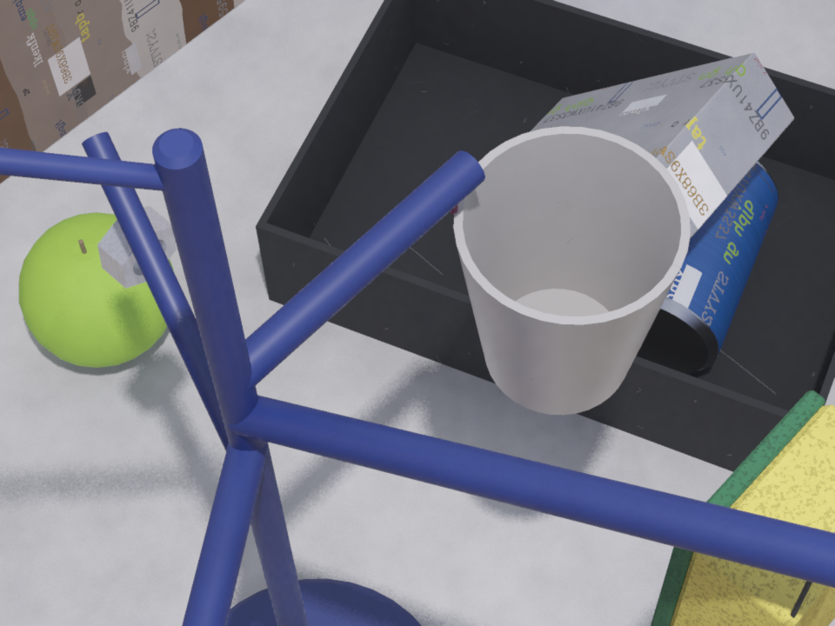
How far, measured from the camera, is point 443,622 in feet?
2.783

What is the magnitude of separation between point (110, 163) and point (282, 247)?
46.9 cm

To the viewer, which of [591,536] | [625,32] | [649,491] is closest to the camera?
[649,491]

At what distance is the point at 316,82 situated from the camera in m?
1.019

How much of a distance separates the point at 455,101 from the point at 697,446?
263 mm

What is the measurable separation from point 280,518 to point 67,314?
11.77 inches

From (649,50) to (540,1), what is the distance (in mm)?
67

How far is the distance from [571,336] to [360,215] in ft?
1.400

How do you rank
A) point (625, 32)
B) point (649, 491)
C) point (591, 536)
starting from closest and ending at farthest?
1. point (649, 491)
2. point (591, 536)
3. point (625, 32)

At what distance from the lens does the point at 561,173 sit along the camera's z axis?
1.961ft

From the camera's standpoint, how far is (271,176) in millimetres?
985

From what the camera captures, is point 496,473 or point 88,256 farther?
point 88,256

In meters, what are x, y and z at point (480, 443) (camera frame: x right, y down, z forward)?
(0.033, 0.069, 0.897)

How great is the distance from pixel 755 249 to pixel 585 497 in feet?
1.502

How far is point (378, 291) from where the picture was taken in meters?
0.883

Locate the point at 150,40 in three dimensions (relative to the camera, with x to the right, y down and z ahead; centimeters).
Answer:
(-22.5, -23.0, 143.2)

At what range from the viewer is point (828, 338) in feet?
3.023

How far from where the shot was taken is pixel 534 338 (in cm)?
56.2

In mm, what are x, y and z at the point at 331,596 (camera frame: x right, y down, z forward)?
(-42, 141, 841)

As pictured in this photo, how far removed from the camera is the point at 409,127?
99.8 centimetres

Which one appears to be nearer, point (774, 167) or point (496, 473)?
point (496, 473)

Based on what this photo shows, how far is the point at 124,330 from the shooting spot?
87.5cm

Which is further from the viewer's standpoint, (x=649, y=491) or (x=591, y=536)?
(x=591, y=536)
